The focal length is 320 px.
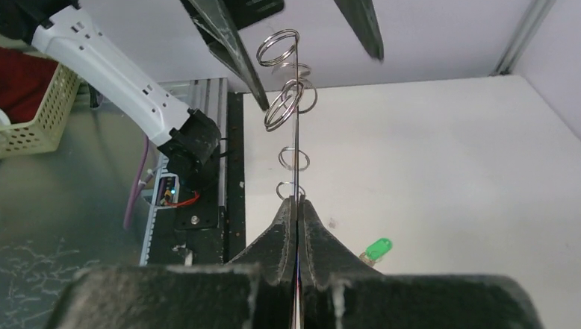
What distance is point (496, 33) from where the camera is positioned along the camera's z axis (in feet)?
2.53

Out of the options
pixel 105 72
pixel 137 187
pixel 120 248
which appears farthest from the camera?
pixel 137 187

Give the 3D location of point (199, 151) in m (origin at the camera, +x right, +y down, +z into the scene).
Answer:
(-0.138, -0.020, 0.492)

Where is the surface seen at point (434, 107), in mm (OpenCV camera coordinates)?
(330, -132, 727)

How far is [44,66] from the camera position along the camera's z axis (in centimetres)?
73.3

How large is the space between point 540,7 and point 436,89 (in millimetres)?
282

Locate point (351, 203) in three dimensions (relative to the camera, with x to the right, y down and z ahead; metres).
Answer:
(0.109, 0.069, 0.570)

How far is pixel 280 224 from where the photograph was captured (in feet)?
0.35

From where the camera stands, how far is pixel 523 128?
0.68m

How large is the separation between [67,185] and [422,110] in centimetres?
73.7

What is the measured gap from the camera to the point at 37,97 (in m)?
0.70

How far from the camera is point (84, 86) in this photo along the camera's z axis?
2.534 feet

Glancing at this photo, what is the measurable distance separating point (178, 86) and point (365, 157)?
47.2 centimetres

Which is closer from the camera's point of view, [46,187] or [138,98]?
[138,98]

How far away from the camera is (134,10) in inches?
25.84

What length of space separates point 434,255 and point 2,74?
0.93 metres

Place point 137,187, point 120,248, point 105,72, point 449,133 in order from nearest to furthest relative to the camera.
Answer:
point 105,72
point 120,248
point 137,187
point 449,133

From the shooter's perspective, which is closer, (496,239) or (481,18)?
(496,239)

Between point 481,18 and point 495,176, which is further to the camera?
point 481,18

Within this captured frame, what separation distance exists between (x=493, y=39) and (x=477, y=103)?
0.632 ft

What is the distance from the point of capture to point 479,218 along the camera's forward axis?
54.5cm

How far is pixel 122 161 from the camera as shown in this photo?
635 millimetres

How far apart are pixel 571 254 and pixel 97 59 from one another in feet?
2.49
